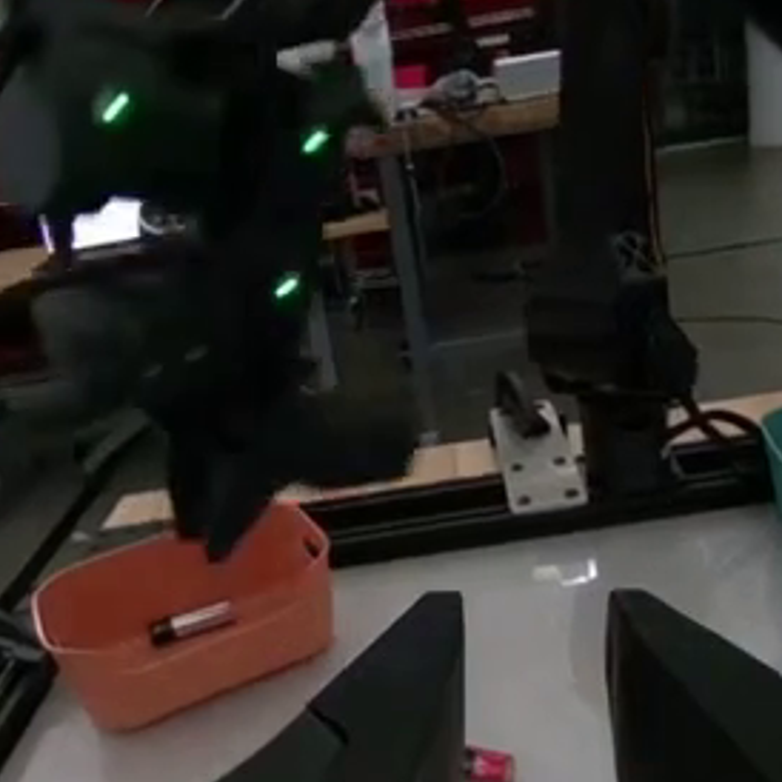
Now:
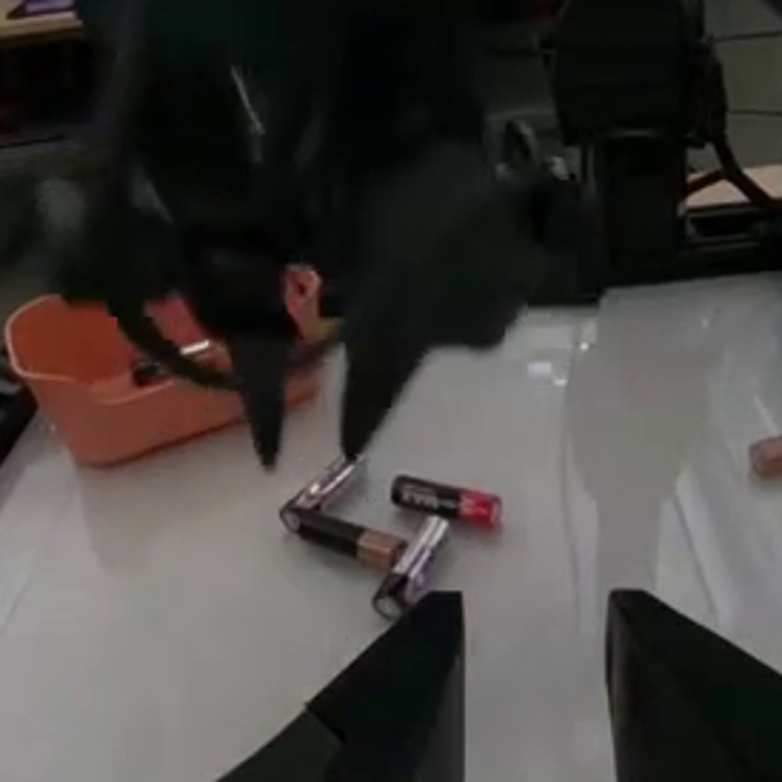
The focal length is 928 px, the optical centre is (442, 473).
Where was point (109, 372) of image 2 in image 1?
[129, 636]
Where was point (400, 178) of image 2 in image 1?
moved
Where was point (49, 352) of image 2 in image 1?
[74, 625]
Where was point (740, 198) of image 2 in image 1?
[716, 441]
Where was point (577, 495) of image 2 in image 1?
[587, 747]
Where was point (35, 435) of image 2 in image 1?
[57, 700]
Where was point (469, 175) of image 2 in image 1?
moved
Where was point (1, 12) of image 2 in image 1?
[26, 268]
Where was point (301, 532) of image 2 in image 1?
out of view
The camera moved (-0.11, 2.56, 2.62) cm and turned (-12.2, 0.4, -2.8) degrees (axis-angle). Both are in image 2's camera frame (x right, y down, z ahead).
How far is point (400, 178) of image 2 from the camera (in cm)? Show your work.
In image 1: it moved, so can't triangulate
Depth ≈ 25.5 cm
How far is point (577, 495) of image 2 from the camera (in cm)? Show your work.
In image 1: (587, 747)
Lens distortion: small
Without the rotation = (587, 747) rotated by (12.2, -0.4, 2.8) degrees = (567, 548)
Shift in y = 548 - 495 = 53 px
Pixels from centre = 548 - 473 = 75 px
Depth = (focal length · move down - pixels from centre · move ahead) / shift = (928 · 2.56 - 75 · 2.62) / 53 = (2375.68 - 196.5) / 53 = 2179.18 / 53 = 41.1 cm
